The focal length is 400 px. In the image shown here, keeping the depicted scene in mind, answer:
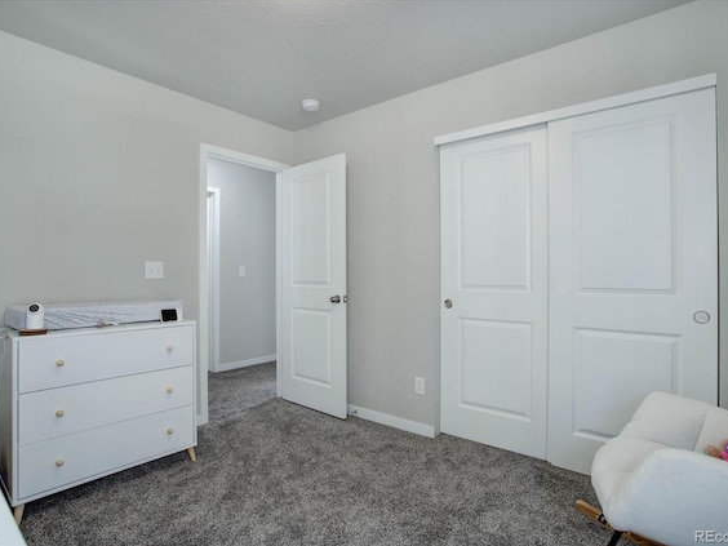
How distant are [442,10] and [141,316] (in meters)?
2.19

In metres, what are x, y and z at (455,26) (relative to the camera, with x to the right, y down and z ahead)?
(0.46, -1.25, 2.00)

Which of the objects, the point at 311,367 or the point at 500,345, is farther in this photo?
the point at 311,367

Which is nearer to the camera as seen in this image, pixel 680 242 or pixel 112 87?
pixel 680 242

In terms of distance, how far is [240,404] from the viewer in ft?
10.5

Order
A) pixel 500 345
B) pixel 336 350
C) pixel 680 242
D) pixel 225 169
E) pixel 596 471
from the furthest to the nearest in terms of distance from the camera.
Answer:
pixel 225 169 > pixel 336 350 > pixel 500 345 > pixel 680 242 > pixel 596 471

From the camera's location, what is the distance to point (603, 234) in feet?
6.68

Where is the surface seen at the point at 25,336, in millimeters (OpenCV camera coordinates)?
(-1497, 280, 1758)

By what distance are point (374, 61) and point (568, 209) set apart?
54.7 inches

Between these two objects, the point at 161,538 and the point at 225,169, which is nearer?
the point at 161,538

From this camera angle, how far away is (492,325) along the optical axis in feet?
7.98

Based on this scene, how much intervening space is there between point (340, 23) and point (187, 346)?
6.24 feet

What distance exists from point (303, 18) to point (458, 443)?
254cm

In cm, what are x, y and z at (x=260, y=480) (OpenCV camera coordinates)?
(-53, 107, 204)

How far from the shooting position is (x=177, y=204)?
271 centimetres

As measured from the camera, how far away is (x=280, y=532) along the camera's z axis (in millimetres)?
1633

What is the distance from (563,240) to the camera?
2.15 metres

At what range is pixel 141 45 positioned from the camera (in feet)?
7.08

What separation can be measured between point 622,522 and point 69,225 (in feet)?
9.29

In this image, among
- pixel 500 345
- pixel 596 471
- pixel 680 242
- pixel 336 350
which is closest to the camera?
pixel 596 471

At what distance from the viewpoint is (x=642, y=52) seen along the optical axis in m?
1.95

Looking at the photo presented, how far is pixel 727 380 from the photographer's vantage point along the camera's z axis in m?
1.75

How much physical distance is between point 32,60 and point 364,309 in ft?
7.98
